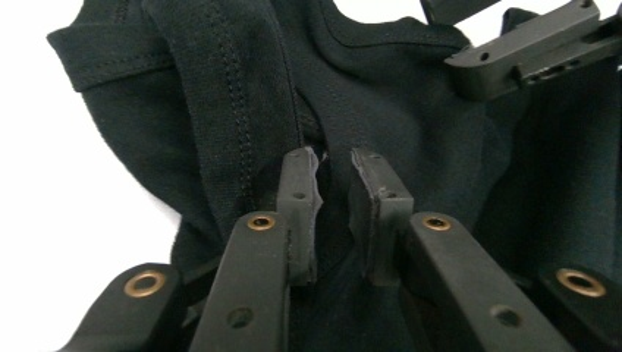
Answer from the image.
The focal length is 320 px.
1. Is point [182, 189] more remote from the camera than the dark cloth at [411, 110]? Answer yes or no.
no
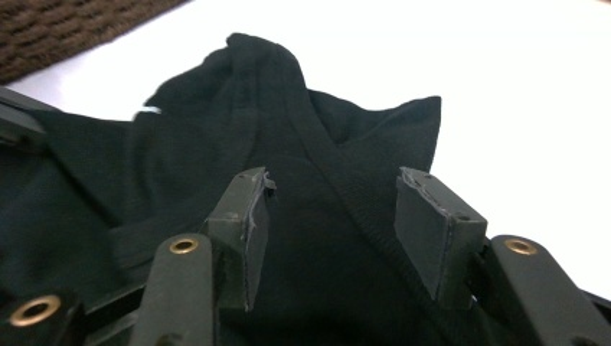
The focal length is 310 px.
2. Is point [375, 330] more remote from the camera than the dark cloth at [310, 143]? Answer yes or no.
no
